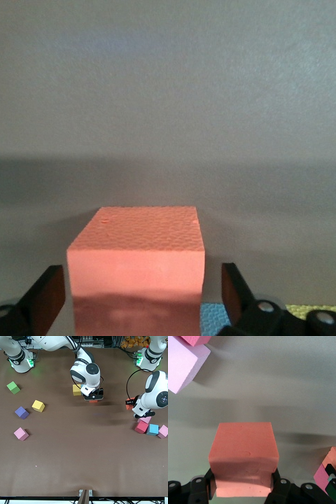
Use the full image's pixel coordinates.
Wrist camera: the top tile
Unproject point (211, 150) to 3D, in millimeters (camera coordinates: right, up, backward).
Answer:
(26, 11, -165)

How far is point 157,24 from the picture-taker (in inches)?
6.06

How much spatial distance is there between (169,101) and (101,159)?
5.5 centimetres

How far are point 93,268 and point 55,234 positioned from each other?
0.077m

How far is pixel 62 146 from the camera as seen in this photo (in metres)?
0.166

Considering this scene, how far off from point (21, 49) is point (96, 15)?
4.9 centimetres

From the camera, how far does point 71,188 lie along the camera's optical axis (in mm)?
171

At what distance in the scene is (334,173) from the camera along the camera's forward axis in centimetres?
16.6

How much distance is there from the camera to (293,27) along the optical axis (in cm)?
15.3

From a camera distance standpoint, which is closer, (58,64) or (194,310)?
(194,310)

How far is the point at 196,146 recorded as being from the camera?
0.164m

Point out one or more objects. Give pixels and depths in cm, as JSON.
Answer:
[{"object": "orange block", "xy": [137, 245], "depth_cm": 11.6}, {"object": "light blue block", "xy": [216, 318], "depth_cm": 17.4}]

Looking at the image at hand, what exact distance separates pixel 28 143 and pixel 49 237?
0.063m

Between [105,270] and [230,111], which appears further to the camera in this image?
[230,111]

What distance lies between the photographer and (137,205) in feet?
0.561

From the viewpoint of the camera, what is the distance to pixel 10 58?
158mm

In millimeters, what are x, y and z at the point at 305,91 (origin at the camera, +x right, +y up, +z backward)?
(79, 44, -158)

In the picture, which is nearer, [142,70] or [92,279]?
[92,279]
